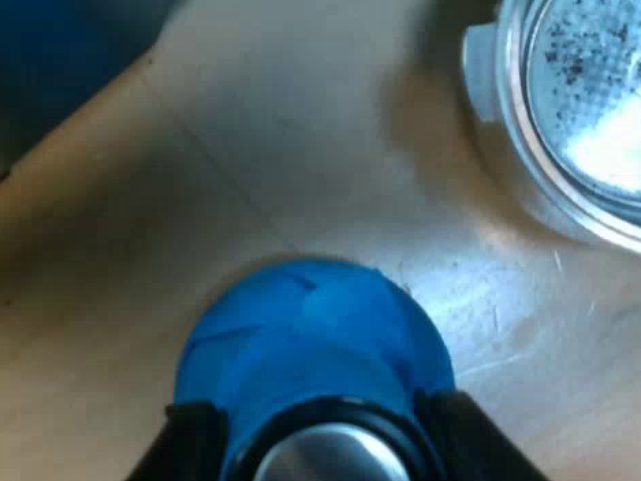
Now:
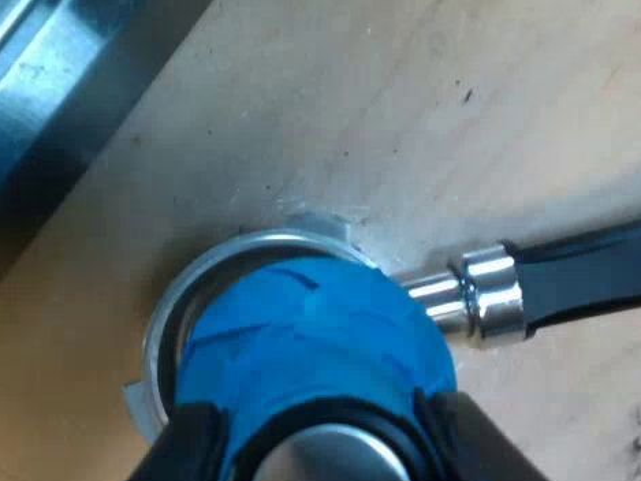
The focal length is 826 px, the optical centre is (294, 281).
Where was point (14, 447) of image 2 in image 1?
[246, 137]
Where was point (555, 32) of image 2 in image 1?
out of view
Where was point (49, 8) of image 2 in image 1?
out of view
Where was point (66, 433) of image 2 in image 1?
[314, 138]
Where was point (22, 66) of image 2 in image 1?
out of view
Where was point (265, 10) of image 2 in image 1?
out of view
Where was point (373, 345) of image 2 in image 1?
moved
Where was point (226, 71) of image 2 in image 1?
out of view
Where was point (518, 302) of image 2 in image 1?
out of view
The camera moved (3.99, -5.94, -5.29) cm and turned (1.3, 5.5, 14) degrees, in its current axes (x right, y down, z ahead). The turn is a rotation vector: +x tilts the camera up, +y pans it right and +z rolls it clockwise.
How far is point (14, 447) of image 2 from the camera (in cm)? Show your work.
In image 1: (246, 137)
Lens distortion: small
Without the rotation = (246, 137) rotated by (-1.3, -5.5, -14) degrees = (135, 180)
Shift in y = 180 - 447 = -267 px
Pixels from centre = 180 - 281 = -101 px
Depth = (focal length * move down - pixels from centre * move ahead) / shift = (826 * (-5.94) - (-101) * (-5.29)) / (-267) = (-4906.44 - 534.29) / (-267) = -5440.73 / (-267) = 20.4 cm
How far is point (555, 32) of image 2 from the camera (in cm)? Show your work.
In image 1: out of view, so can't triangulate
Depth by eye ~ 22.5 cm
